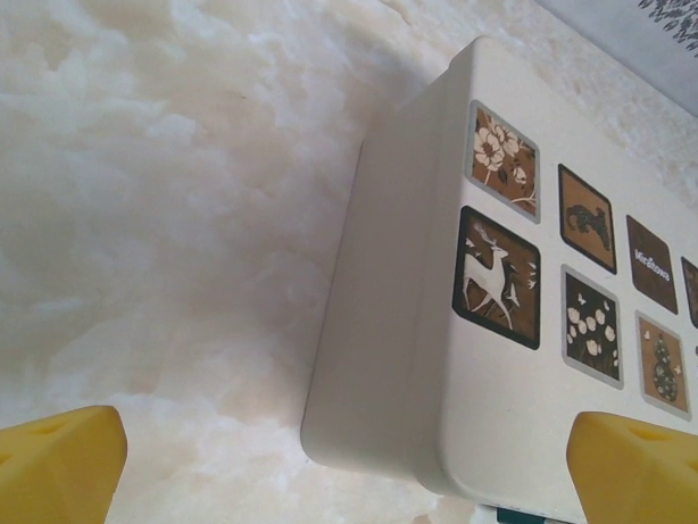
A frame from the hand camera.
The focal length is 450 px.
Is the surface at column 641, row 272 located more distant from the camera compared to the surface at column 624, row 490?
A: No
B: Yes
B: Yes
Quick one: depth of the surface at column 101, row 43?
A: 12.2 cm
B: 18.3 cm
B: 18.3 cm
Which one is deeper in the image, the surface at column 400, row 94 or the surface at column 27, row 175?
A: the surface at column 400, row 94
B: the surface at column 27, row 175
A: the surface at column 400, row 94
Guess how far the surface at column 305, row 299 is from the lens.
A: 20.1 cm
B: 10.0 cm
A: 20.1 cm
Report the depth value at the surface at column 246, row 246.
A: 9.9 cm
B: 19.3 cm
B: 19.3 cm
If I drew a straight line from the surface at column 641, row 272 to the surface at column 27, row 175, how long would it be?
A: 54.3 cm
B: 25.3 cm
B: 25.3 cm
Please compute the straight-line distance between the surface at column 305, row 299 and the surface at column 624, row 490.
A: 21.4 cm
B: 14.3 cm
B: 14.3 cm
